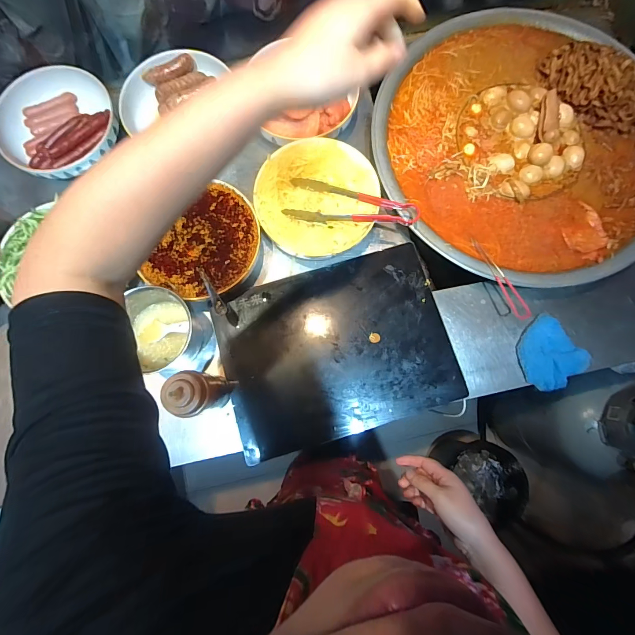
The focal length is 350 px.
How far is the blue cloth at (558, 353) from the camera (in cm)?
63.2
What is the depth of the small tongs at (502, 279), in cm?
61.9
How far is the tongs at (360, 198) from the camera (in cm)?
63.0
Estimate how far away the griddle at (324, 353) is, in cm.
62.9
